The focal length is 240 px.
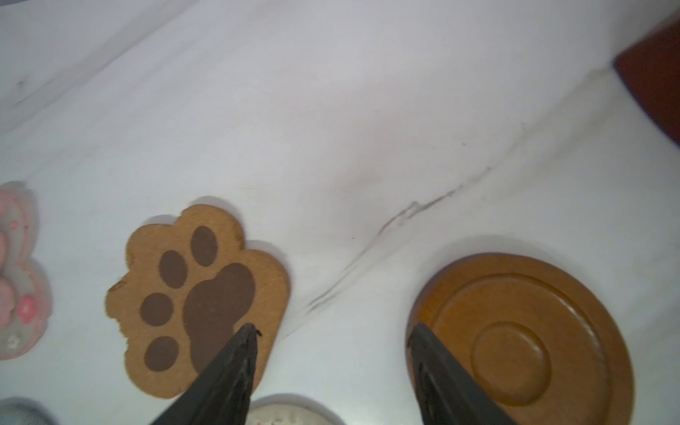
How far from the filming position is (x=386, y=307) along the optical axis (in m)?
0.145

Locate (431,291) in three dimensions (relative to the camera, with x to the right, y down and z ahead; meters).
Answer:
(0.056, 0.048, 0.134)

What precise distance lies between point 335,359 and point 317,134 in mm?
136

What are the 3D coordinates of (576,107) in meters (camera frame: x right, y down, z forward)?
(0.152, -0.054, 0.147)

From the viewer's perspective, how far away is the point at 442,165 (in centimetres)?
15.2

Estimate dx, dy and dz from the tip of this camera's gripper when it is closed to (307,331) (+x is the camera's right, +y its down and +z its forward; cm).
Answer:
(-1.4, 2.6, 5.5)

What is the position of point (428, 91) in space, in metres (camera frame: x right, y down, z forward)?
(0.065, -0.068, 0.159)

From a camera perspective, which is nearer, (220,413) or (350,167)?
(220,413)

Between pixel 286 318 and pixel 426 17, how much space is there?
0.213m

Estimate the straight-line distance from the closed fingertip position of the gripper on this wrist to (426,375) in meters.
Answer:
0.036

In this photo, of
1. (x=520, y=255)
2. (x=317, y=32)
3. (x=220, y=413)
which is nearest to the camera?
(x=220, y=413)

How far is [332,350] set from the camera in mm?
146

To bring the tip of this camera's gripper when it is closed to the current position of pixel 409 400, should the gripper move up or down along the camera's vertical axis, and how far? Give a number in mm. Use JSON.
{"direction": "down", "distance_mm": 58}

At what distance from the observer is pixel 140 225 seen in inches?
6.81

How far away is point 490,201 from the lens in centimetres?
14.6

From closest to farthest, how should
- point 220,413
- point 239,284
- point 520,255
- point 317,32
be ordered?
point 220,413 < point 520,255 < point 239,284 < point 317,32

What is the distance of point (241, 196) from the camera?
0.166 meters

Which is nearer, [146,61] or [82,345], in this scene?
[82,345]

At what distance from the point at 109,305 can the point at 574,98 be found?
330 mm

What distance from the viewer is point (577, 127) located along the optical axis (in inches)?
5.72

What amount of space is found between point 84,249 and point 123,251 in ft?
0.105

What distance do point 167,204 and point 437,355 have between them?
0.186m

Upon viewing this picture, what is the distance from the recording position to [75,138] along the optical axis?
0.620ft

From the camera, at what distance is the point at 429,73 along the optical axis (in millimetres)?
161

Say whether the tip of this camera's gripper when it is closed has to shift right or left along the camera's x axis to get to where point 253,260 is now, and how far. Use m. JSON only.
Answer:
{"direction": "left", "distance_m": 0.049}

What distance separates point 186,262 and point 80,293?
0.284 ft

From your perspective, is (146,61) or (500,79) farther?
(146,61)
